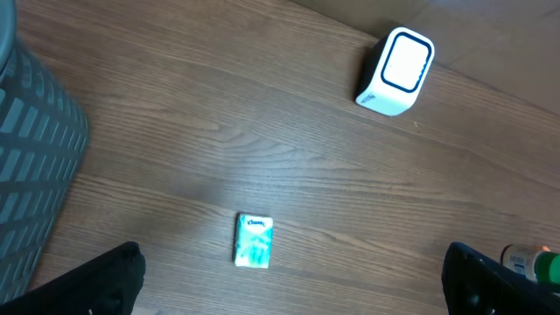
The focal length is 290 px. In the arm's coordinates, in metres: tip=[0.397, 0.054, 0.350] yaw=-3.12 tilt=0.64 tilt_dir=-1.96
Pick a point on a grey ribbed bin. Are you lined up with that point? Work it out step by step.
Grey ribbed bin: at (44, 122)
Where the gripper would land if lowered straight down: (214, 207)
Offset right in the image ≈ -0.158 m
Offset up in the image ≈ 0.081 m
Image right, in the arm's axes = (cos(yaw), sin(yaw)) = (cos(-3.12), sin(-3.12)) = (-1.000, -0.022)
Image up, in the arm's axes = (-sin(yaw), cos(yaw)) = (0.022, -1.000)
Move = offset right × image right + offset up × image up = -0.158 × (-1.000, -0.022) + 0.081 × (0.022, -1.000) = (0.160, -0.078) m
Goal = tip + move = (0.397, 0.054) + (0.160, -0.078) = (0.557, -0.024) m
Length of the move = √(0.160² + (-0.078)²) = 0.178 m
Lined up (within 0.02 m)? 0.178 ≥ 0.02, so no
